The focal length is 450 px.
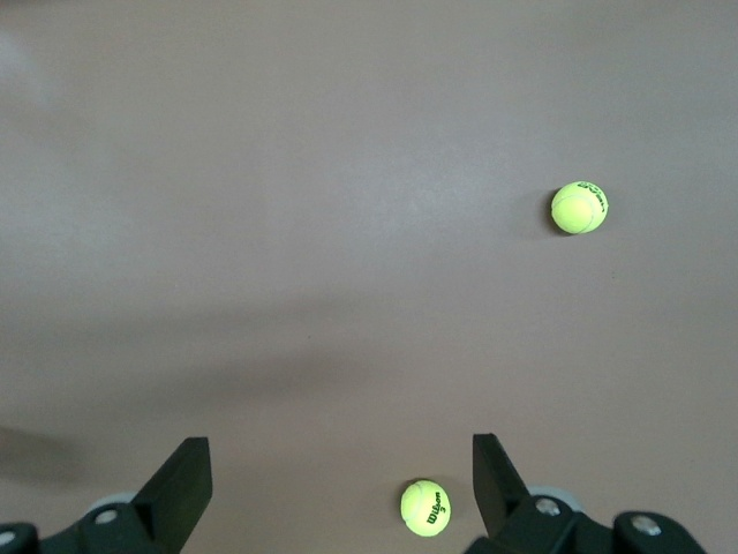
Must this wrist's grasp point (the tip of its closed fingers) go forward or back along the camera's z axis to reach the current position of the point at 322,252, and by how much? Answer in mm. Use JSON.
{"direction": "forward", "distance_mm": 444}

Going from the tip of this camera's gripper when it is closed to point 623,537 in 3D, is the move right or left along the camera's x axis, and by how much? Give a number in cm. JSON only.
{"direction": "right", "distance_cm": 6.4}

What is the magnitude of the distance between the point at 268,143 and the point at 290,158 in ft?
0.11

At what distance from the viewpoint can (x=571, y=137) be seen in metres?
0.60

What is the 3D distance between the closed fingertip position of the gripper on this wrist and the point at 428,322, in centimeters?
46.6

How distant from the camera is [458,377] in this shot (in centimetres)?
62.9

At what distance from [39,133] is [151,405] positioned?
395 millimetres

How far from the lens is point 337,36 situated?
58.1cm

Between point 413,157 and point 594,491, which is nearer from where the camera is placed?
point 413,157

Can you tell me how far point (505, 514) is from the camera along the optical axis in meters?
0.12

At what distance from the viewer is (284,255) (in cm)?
60.7

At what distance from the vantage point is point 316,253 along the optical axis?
0.61 meters

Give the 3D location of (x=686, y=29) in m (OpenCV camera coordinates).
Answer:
(0.418, -0.331, 0.588)

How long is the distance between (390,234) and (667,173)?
15.30 inches

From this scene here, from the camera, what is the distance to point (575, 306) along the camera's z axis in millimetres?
622

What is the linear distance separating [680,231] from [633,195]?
0.278 ft

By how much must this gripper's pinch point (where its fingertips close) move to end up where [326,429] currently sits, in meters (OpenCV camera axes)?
(-0.053, 0.154, 0.468)

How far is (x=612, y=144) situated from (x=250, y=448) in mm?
656

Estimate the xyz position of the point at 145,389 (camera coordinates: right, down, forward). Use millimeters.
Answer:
(-316, 155, 621)

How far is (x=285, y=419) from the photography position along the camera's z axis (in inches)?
24.79

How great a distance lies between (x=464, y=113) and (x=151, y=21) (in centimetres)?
42.5

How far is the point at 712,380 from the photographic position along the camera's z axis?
63.5cm

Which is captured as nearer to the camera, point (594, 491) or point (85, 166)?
point (85, 166)

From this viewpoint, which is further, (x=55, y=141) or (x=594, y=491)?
(x=594, y=491)

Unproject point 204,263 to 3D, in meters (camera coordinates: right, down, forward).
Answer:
(-0.227, -0.021, 0.606)
